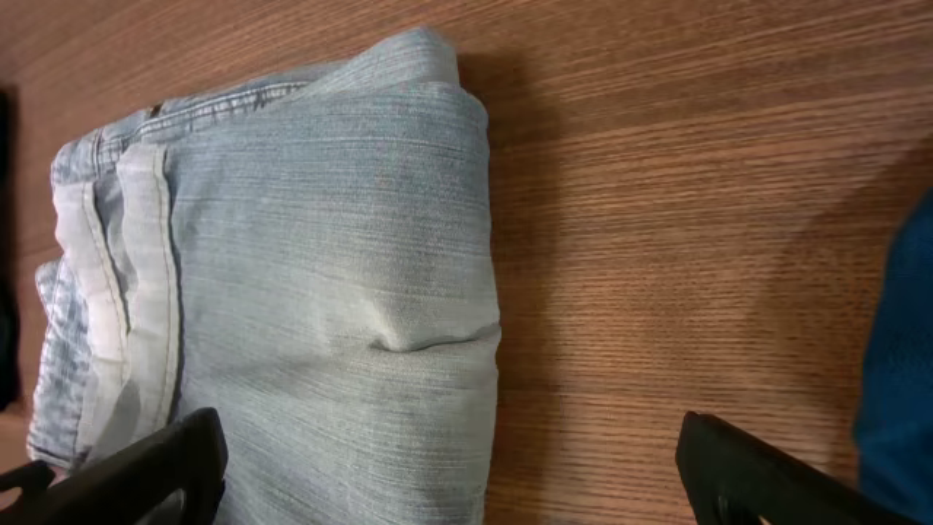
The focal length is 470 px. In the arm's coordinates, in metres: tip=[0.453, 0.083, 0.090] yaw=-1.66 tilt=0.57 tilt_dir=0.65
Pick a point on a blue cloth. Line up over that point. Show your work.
Blue cloth: at (895, 414)
Going straight down, the gripper lands at: (562, 346)
Error right in the image ≈ 0.097 m
Error up in the image ≈ -0.007 m
Image right, in the arm's axes = (cos(yaw), sin(yaw)) = (cos(-1.66), sin(-1.66)) = (-0.089, -0.996)
Image up, in the arm's axes = (-sin(yaw), cos(yaw)) = (0.996, -0.089)
Move = error right × image right + error up × image up = 0.097 × (-0.089, -0.996) + (-0.007) × (0.996, -0.089) = (-0.016, -0.096) m
Target = tip + move = (0.453, 0.083) + (-0.016, -0.096) = (0.437, -0.013) m
Length of the move = √((-0.016)² + (-0.096)²) = 0.097 m
Lined up already (within 0.02 m)? 0.097 ≥ 0.02, so no
